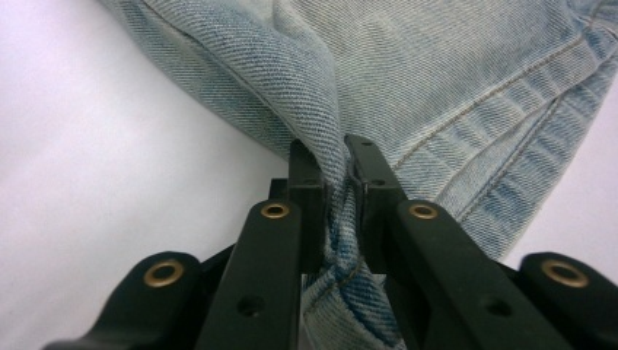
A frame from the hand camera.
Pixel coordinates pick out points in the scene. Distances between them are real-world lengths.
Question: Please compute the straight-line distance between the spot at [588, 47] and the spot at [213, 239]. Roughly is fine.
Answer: Around 20 cm, point to point.

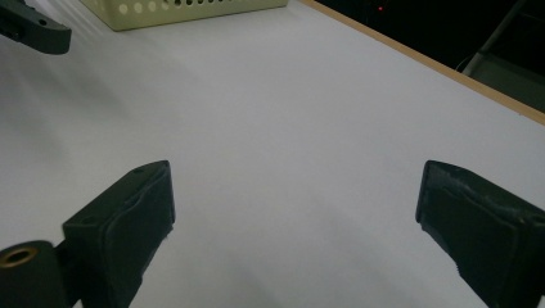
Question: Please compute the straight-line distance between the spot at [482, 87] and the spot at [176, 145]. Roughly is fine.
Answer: Around 44 cm, point to point.

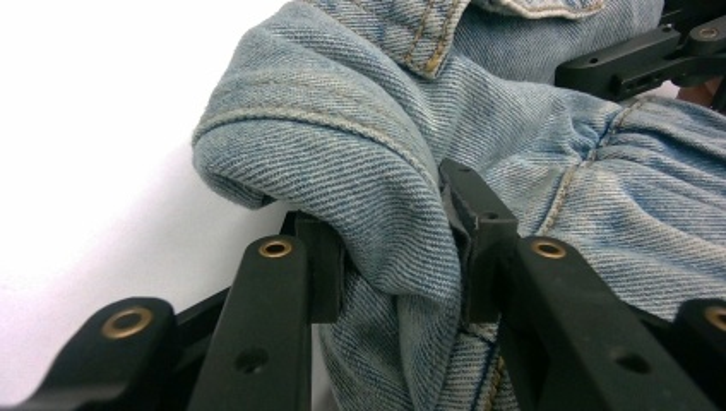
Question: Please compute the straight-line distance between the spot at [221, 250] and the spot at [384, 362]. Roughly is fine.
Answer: Around 6 cm, point to point.

